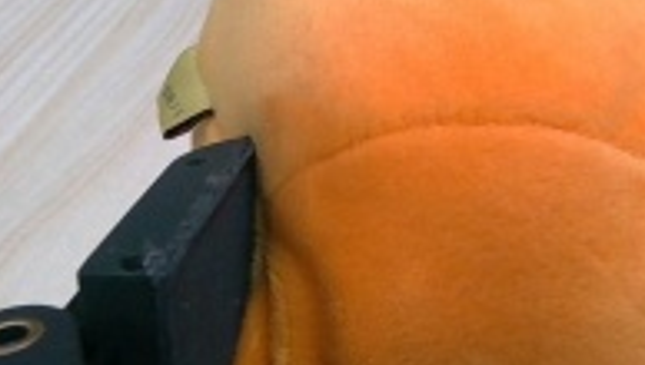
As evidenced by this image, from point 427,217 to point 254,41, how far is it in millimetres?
33

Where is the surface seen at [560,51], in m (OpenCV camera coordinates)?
(0.028, -0.015, 0.081)

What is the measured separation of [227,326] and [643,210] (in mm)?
50

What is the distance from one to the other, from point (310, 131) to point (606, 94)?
3.6 centimetres

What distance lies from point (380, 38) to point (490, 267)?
30 millimetres

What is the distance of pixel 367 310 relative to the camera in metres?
0.085

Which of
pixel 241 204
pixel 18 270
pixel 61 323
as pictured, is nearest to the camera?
pixel 61 323

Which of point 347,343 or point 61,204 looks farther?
point 61,204

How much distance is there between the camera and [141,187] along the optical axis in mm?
208

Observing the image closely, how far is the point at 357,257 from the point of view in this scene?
0.283ft

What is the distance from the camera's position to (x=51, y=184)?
21.3 centimetres

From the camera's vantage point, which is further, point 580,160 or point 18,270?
point 18,270

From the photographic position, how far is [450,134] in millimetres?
82

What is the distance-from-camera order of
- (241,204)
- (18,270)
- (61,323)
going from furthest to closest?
(18,270) > (241,204) > (61,323)

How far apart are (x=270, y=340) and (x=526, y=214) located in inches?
1.43

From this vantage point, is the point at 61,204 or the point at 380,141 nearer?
the point at 380,141

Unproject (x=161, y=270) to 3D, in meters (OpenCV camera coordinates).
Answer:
(-0.014, 0.008, 0.069)

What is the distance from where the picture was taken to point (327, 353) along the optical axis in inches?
3.49

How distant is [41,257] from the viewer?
0.654 ft

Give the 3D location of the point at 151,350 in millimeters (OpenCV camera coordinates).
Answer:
(-15, 15, 70)

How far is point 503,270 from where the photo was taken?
8.1 centimetres

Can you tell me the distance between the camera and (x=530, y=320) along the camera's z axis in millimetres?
81
